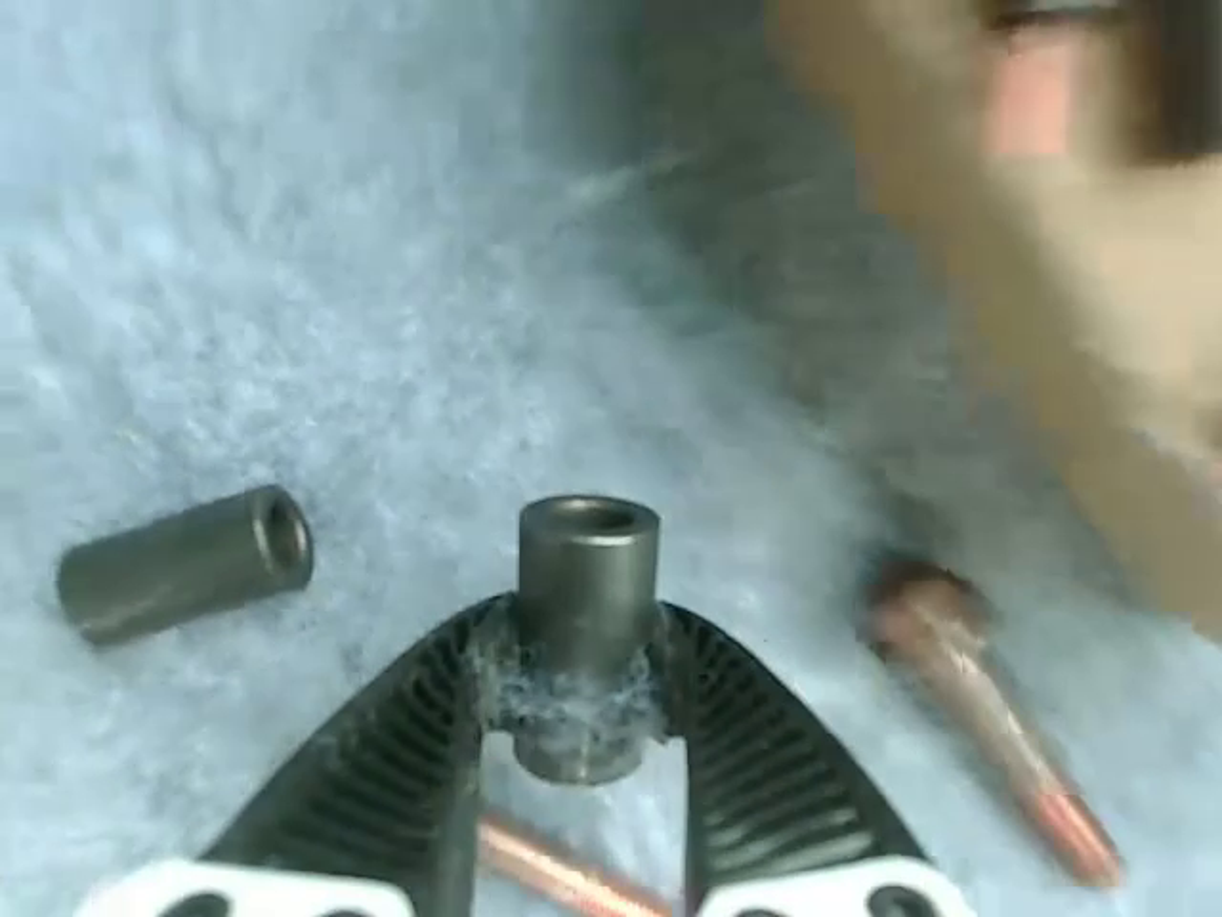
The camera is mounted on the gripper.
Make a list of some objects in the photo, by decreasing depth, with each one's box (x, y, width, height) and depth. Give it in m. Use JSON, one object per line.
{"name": "copper bolt", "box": [477, 812, 195, 105], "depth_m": 0.155}
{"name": "copper bolt", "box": [869, 565, 256, 323], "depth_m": 0.142}
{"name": "cardboard box", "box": [773, 0, 449, 638], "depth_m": 0.096}

